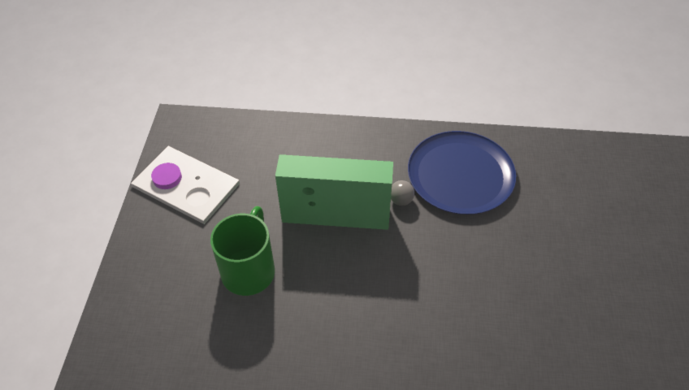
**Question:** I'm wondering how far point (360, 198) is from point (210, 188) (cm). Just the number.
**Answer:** 25.9

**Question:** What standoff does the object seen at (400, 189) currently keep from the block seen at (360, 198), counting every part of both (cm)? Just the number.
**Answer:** 0.5

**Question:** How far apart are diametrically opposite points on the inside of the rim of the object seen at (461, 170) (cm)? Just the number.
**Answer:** 17.2

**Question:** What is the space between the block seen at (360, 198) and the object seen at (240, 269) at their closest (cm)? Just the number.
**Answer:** 2.9

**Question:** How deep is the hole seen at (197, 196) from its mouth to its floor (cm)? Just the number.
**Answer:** 0.6

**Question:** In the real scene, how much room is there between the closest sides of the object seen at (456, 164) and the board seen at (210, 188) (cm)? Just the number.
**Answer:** 27.5

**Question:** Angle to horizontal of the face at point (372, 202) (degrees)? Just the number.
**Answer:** 90

